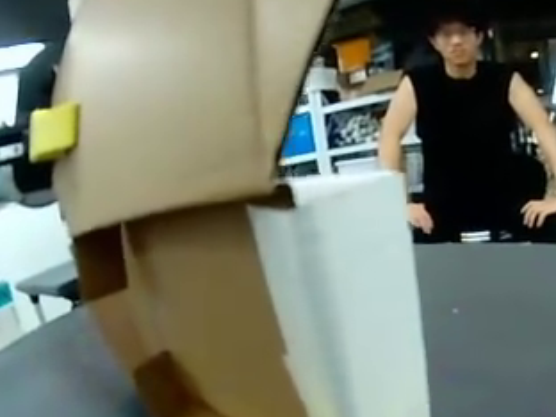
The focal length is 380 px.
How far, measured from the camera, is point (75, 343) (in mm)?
463

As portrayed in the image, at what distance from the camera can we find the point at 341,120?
2950mm

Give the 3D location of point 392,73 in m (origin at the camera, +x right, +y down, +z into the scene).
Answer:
(0.753, -0.990, 2.468)

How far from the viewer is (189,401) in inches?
9.29

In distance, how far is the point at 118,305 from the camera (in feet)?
0.775

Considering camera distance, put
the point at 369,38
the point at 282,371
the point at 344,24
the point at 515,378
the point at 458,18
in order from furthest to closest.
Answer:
the point at 344,24
the point at 369,38
the point at 458,18
the point at 515,378
the point at 282,371

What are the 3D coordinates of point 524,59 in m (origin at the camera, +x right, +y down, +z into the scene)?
(2.275, -1.645, 2.934)

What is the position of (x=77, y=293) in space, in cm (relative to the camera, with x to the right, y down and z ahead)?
(-72.3, 24.5, 116.0)

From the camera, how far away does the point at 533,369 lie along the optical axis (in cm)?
18.5

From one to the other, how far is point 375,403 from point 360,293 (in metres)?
0.026

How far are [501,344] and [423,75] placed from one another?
1271 mm

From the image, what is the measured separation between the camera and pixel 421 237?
1214mm

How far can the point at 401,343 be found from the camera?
0.084 metres

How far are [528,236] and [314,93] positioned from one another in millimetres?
2240

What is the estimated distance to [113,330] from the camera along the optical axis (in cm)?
23.2

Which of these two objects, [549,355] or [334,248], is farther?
[549,355]

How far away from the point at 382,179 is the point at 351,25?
3.810m

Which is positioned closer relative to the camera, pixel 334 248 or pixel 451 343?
pixel 334 248

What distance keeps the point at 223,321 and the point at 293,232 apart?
118 millimetres

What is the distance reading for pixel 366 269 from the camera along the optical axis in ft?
0.256

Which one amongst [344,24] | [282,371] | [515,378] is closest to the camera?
[282,371]

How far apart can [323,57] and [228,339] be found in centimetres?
331.9

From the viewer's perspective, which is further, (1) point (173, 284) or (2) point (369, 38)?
(2) point (369, 38)
